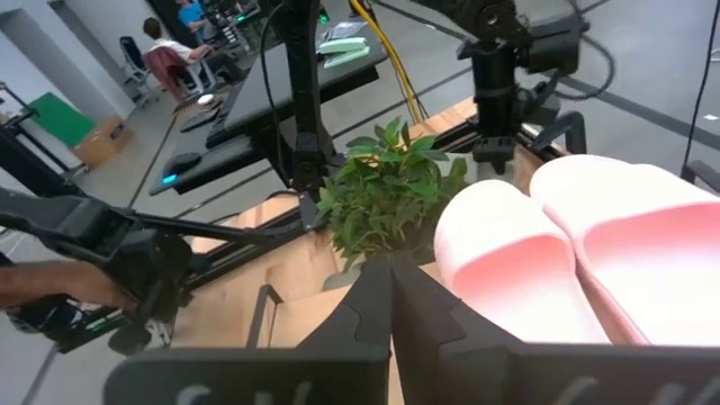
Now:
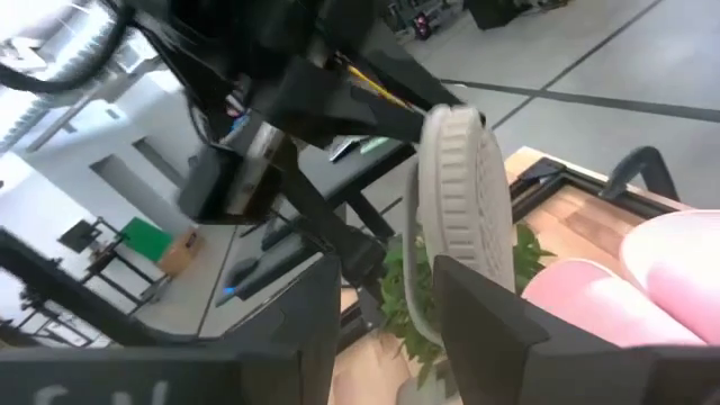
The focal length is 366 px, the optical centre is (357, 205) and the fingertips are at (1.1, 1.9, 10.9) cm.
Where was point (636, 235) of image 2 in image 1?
[539, 173]
